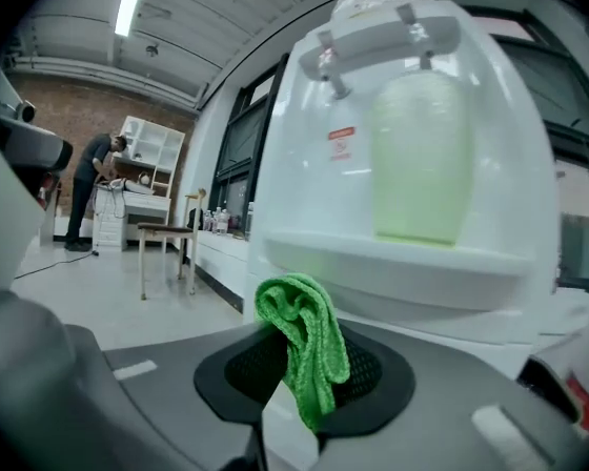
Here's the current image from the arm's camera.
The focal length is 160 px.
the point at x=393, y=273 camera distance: 3.0 inches
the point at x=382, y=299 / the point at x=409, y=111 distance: 7.1 inches
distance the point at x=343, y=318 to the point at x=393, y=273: 2.5 inches
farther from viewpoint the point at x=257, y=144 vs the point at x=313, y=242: the point at x=257, y=144
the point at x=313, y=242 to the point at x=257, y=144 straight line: 58.5 inches
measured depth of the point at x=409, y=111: 4.4 inches
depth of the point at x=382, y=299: 3.8 inches
